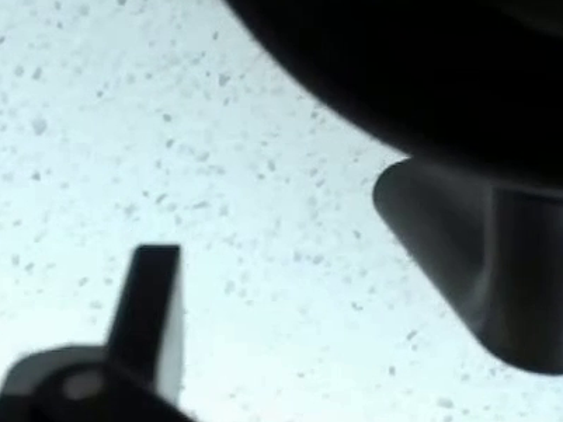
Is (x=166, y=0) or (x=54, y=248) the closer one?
(x=166, y=0)

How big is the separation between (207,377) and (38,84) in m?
0.111

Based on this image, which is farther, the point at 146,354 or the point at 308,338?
the point at 308,338

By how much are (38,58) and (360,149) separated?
0.331 feet

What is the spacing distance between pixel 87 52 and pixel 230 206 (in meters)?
0.065

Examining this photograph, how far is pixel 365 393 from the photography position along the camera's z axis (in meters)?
0.352

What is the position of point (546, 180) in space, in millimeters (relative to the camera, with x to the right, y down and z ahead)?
(37, -4, 146)

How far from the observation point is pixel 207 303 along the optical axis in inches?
13.09

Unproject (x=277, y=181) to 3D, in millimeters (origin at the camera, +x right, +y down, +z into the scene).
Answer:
(-2, -9, 321)

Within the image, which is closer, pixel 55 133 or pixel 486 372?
pixel 55 133

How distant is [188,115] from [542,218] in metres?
0.163

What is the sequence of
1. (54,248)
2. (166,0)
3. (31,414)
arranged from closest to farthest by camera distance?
(31,414) < (166,0) < (54,248)

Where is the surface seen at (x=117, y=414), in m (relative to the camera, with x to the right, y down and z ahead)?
(-0.018, 0.022, 0.111)

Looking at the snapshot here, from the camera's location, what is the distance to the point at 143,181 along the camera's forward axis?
1.034 feet

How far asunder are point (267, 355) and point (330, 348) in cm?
2.1

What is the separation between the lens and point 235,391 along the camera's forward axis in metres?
0.345

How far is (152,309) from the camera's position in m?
0.136

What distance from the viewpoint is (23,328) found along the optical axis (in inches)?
12.89

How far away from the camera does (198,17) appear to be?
29.9 centimetres

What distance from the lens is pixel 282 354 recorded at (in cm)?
34.2

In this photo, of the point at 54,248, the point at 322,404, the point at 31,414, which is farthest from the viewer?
the point at 322,404

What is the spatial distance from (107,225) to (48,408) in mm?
210

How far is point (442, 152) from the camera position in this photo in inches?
5.68
